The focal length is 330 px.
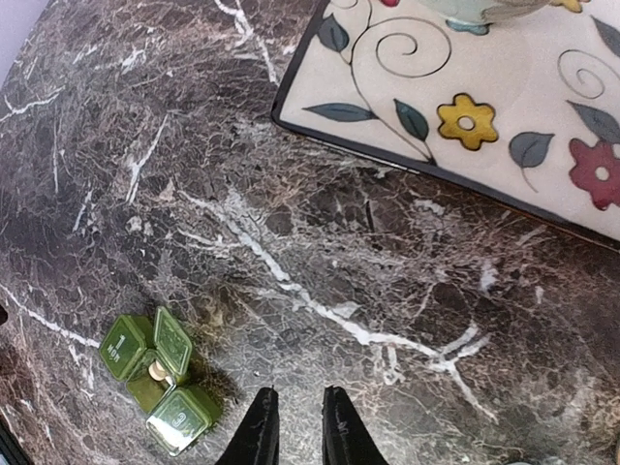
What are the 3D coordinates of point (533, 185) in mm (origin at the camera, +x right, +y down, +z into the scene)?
(112, -23, 132)

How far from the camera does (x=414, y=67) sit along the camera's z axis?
0.162 meters

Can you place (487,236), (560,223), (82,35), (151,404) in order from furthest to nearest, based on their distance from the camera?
(82,35) > (151,404) > (487,236) > (560,223)

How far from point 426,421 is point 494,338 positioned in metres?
0.055

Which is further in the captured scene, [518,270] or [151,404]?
[151,404]

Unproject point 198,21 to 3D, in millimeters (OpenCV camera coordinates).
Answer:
(-86, -176, 230)

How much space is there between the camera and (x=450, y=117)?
0.152 m

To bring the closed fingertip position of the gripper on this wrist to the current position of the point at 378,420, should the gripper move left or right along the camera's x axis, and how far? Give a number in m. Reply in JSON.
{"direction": "right", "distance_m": 0.040}

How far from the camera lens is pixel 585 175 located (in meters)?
0.125

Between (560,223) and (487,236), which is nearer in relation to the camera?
(560,223)

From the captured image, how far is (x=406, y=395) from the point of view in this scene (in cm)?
15.0

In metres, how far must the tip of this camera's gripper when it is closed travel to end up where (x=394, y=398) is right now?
0.082

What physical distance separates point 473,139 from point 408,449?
6.44 inches

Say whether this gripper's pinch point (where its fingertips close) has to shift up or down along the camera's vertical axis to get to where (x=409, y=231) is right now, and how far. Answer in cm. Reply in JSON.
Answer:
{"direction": "up", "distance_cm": 5.3}

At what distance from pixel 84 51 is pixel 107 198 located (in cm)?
20.8

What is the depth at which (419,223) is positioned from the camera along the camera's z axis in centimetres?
16.1

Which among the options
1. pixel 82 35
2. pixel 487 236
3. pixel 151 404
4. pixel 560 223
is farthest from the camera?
pixel 82 35

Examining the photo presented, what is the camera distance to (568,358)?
126mm

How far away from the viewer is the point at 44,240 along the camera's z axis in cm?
25.2

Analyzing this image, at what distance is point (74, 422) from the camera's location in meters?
0.216

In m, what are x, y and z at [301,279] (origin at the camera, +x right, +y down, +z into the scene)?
(0.000, 0.024, 0.175)

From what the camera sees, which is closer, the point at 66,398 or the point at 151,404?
the point at 151,404

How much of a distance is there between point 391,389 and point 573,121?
0.175 metres

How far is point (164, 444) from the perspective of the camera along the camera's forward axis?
15.6 cm

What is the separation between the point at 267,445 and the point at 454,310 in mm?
121

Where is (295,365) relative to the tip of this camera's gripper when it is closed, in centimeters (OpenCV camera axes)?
(-0.3, 1.9, 7.6)

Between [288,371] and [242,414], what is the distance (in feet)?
0.137
